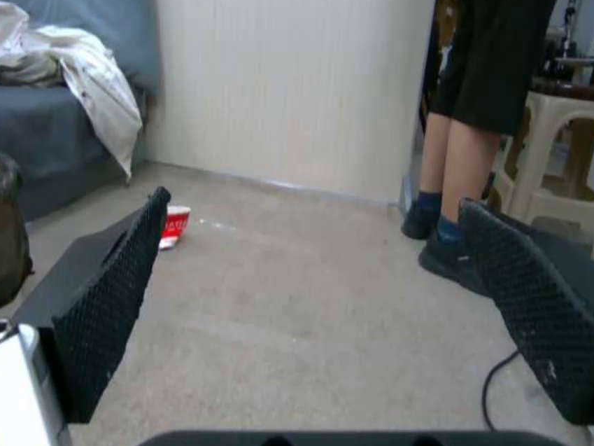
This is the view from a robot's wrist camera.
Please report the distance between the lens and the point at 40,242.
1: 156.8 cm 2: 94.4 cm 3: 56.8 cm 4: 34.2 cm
2
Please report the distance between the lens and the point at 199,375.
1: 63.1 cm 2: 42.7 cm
1
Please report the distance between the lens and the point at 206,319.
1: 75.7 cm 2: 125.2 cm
1
